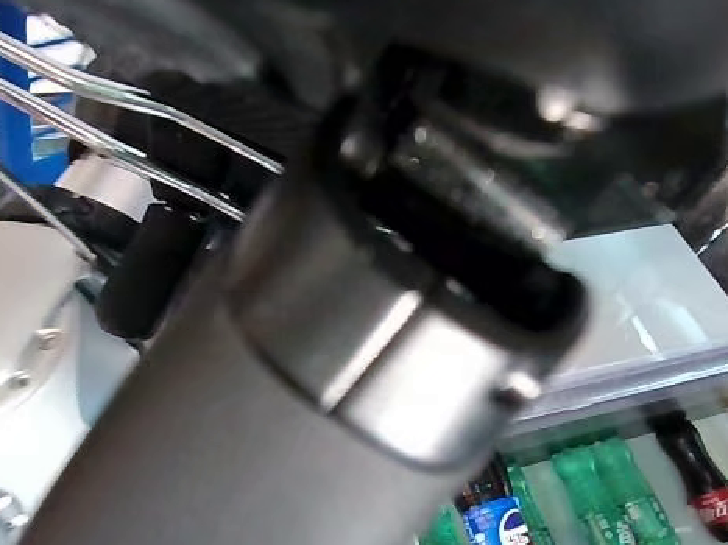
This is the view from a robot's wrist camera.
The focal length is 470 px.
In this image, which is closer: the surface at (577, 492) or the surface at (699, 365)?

The surface at (699, 365).

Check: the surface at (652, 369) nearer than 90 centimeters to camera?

Yes.

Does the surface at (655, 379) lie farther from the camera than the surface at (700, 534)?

No.

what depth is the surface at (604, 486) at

62.5 centimeters.

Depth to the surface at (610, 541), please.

58.7 centimeters.

